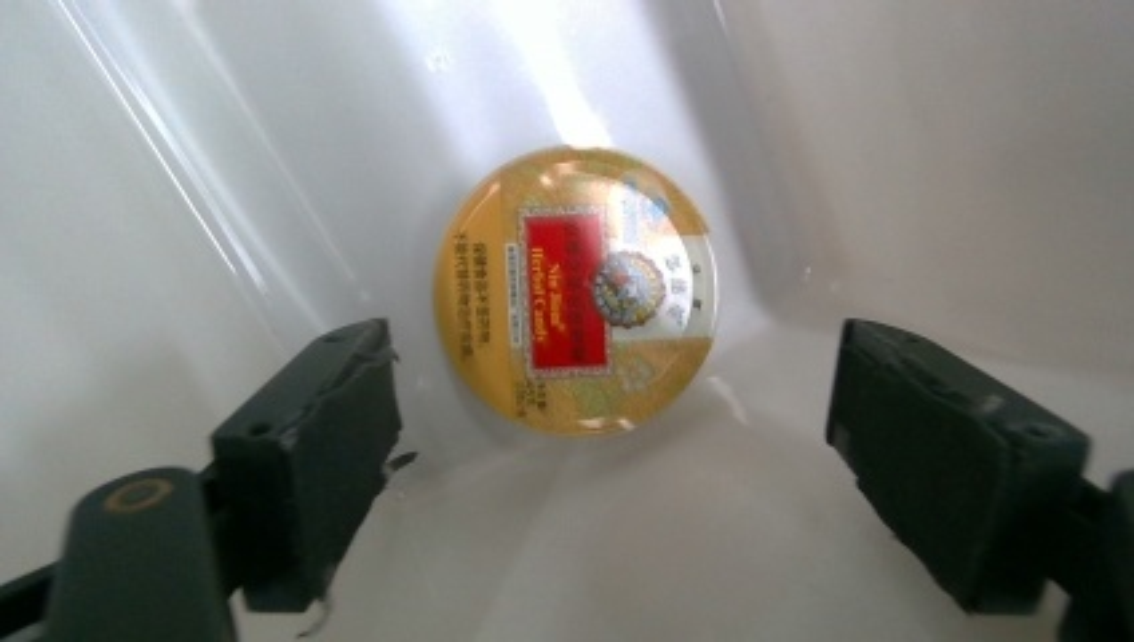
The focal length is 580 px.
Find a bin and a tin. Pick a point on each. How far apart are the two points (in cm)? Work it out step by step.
Bin: at (201, 201), depth ≈ 15.0 cm
Tin: at (581, 292), depth ≈ 14.7 cm
Difference across the image ≈ 10.1 cm
Depth difference = 15.0 - 14.7 = 0.3 cm
Straight-line distance = √(difference across the image² + depth difference²) = √(10.1² + 0.3²) = 10.1 cm
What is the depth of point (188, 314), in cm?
15.5
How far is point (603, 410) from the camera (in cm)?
15.4
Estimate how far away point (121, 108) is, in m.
0.143
